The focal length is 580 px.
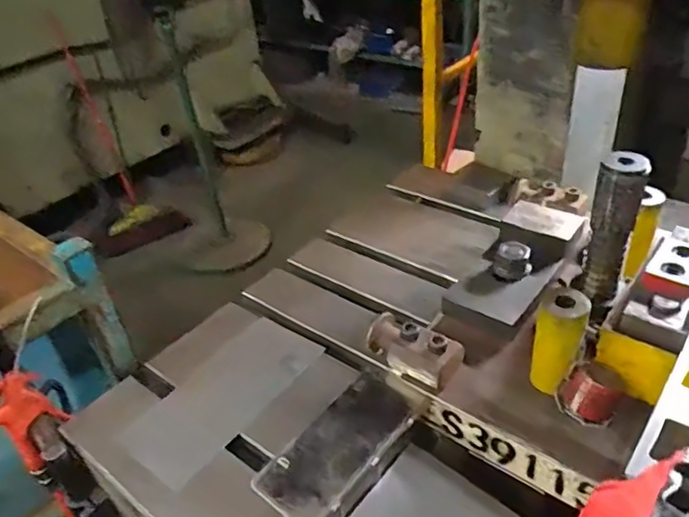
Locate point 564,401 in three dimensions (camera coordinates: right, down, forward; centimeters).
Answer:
(19.2, 12.5, 50.8)

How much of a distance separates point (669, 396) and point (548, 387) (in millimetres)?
122

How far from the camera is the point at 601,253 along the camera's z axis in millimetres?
531

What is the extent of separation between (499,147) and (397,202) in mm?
231

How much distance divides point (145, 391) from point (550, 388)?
0.51 m

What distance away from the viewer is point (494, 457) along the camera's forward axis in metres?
0.53

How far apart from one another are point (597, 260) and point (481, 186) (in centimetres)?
58.6

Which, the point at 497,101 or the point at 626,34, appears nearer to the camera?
the point at 626,34

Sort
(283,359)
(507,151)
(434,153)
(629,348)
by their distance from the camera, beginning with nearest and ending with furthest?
1. (629,348)
2. (283,359)
3. (507,151)
4. (434,153)

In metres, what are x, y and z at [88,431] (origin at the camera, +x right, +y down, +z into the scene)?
(-0.315, 0.213, 0.716)

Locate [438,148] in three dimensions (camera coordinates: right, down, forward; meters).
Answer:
(0.216, -0.252, 1.339)

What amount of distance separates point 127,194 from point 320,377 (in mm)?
2302

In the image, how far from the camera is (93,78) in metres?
2.63

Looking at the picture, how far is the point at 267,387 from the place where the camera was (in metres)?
0.75

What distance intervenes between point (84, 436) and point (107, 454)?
4.6 cm

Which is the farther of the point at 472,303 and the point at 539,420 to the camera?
the point at 472,303

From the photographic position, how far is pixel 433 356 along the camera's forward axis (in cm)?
53.8

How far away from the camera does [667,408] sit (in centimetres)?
40.6

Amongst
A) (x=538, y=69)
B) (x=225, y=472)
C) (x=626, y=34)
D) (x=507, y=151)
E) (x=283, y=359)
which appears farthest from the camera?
(x=507, y=151)

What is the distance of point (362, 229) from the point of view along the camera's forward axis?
114.9cm

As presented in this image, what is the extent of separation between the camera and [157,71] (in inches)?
95.99

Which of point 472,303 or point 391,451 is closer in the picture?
point 391,451

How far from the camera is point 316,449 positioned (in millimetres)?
522
